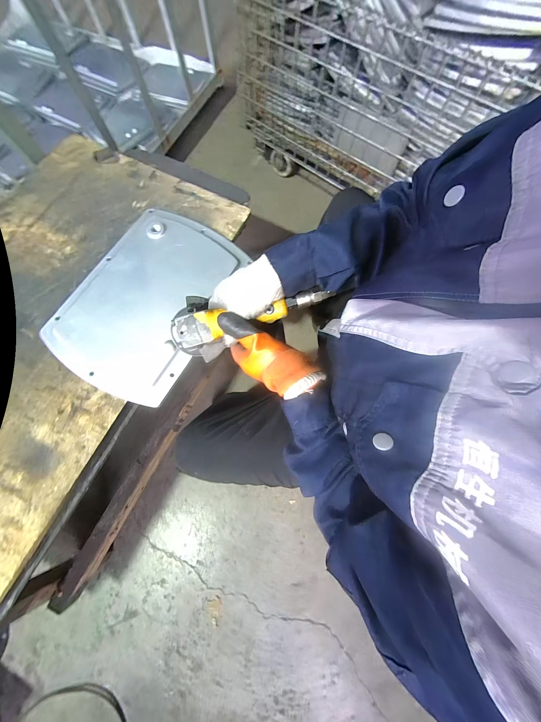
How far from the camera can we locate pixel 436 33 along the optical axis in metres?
0.543

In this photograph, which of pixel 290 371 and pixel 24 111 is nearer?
pixel 290 371

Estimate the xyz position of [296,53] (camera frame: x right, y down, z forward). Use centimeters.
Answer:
(8.0, -96.1, 74.5)

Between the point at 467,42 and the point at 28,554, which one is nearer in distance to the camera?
the point at 28,554

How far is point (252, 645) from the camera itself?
2.225ft

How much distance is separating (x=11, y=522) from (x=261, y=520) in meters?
0.605

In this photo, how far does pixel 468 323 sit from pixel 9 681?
135.0 centimetres

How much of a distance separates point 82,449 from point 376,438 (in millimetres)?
464

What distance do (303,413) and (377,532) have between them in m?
0.131

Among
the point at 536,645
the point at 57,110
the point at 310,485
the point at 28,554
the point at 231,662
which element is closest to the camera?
the point at 536,645

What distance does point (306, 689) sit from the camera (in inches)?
25.60

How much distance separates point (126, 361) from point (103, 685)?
36.04 inches

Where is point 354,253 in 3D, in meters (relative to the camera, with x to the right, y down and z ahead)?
(0.101, -0.128, 0.285)

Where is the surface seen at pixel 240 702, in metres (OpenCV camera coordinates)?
(-0.080, 0.919, 0.643)

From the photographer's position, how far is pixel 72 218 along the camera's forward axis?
51.8cm

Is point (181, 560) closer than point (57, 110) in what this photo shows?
Yes

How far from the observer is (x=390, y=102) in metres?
0.673

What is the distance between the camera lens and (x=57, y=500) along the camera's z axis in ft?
1.244

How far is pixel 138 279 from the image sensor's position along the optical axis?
1.537 ft

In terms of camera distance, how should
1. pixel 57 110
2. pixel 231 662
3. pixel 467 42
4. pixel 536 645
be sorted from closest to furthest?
1. pixel 536 645
2. pixel 467 42
3. pixel 231 662
4. pixel 57 110

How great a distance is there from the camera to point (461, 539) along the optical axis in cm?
11.8

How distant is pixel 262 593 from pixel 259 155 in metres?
1.821

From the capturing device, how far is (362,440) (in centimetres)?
19.1
